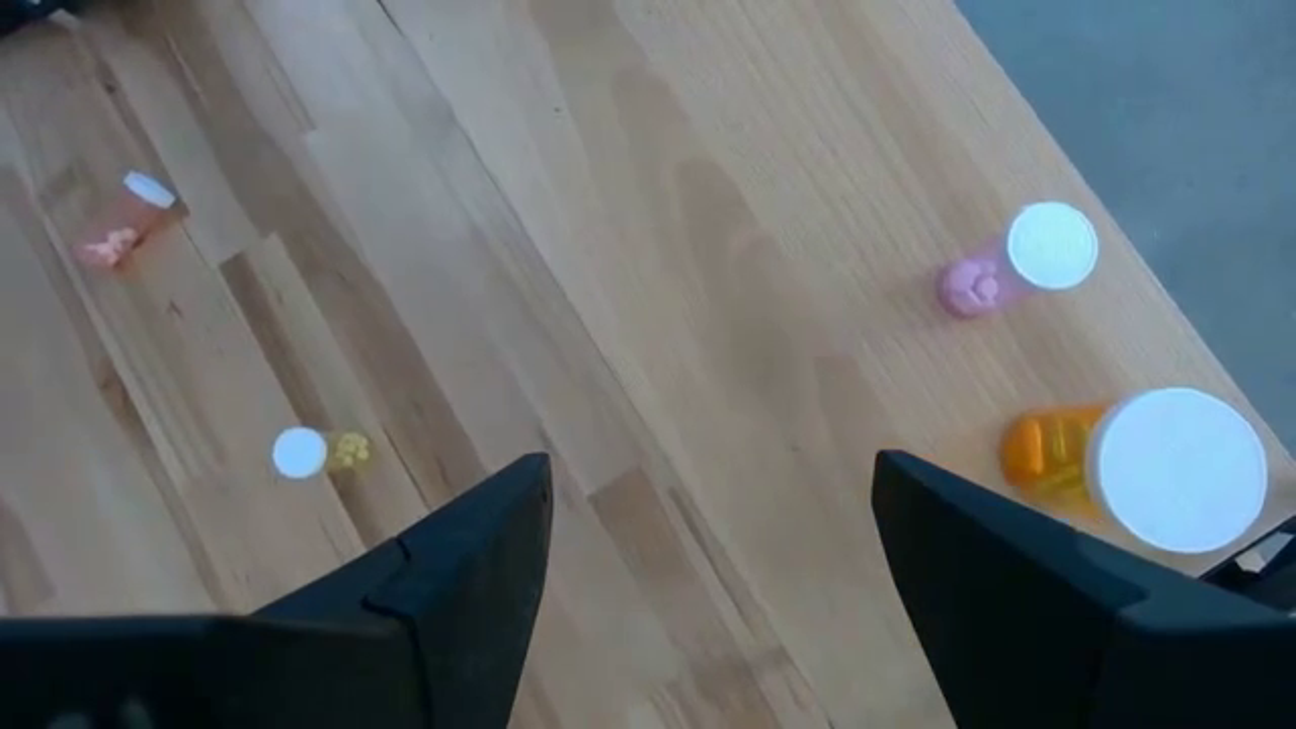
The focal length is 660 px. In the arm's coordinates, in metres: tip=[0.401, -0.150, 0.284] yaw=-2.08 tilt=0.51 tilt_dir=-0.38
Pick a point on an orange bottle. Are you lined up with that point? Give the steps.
Orange bottle: pixel (1135, 464)
Spot straight below the gripper: (717, 468)
Offset right in the picture ≈ 0.116 m
Offset up in the picture ≈ 0.002 m
Picture right, in the arm's axes = (cos(yaw), sin(yaw)) = (cos(-2.08), sin(-2.08)) = (-0.487, -0.873)
Picture up, in the arm's axes = (-sin(yaw), cos(yaw)) = (0.873, -0.487)
Move = offset right * picture right + offset up * picture up = 0.116 * (-0.487, -0.873) + 0.002 * (0.873, -0.487) = (-0.055, -0.102) m
Goal = tip + move = (0.401, -0.150) + (-0.055, -0.102) = (0.346, -0.252) m
Length of the move = sqrt((-0.055)^2 + (-0.102)^2) = 0.116 m
Lined up (within 0.02 m)? 0.116 >= 0.02, so no
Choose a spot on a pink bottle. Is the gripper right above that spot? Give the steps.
Pink bottle: pixel (1005, 258)
Spot straight below the gripper: (717, 468)
Offset right in the picture ≈ 0.086 m
Offset up in the picture ≈ 0.063 m
Picture right, in the arm's axes = (cos(yaw), sin(yaw)) = (cos(-2.08), sin(-2.08)) = (-0.487, -0.873)
Picture up, in the arm's axes = (-sin(yaw), cos(yaw)) = (0.873, -0.487)
Move = offset right * picture right + offset up * picture up = 0.086 * (-0.487, -0.873) + 0.063 * (0.873, -0.487) = (0.013, -0.106) m
Goal = tip + move = (0.401, -0.150) + (0.013, -0.106) = (0.414, -0.256) m
Length of the move = sqrt(0.013^2 + (-0.106)^2) = 0.107 m
Lined up (within 0.02 m)? 0.107 >= 0.02, so no
